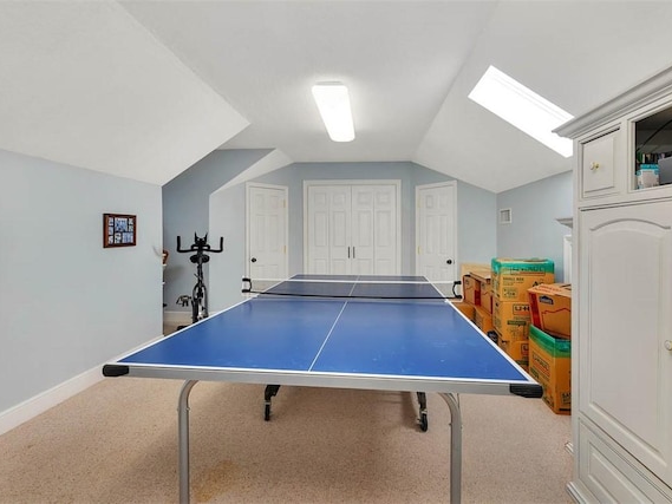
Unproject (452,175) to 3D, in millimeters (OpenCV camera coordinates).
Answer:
(1786, -1166, 4843)

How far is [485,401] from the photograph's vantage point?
2561mm

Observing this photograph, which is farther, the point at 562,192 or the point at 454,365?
the point at 562,192

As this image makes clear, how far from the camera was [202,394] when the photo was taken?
2.72 meters

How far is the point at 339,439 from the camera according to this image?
81.8 inches

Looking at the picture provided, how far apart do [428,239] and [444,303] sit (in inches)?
119

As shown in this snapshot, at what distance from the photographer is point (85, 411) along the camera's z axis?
2462 millimetres

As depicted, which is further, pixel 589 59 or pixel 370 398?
pixel 370 398

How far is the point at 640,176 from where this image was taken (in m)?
1.26

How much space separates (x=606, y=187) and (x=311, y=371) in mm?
1468

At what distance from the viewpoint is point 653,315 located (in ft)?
3.76

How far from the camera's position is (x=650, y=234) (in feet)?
3.82

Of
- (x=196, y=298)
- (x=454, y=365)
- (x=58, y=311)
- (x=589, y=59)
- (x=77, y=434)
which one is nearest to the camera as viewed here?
(x=454, y=365)

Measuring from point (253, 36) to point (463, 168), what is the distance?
10.7 feet

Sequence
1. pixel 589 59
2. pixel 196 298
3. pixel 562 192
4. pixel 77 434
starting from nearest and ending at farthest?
1. pixel 589 59
2. pixel 77 434
3. pixel 562 192
4. pixel 196 298

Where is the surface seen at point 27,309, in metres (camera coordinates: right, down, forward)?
(-2.20, 0.42, 2.36)

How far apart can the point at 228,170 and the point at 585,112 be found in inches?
175

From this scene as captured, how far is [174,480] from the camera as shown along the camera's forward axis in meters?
1.75

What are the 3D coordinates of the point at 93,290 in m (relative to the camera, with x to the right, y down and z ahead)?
(-2.16, 0.35, 2.94)

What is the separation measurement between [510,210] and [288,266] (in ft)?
11.4

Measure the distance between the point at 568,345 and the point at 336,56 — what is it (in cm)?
267

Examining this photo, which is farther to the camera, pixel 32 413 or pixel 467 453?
pixel 32 413

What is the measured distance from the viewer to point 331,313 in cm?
212
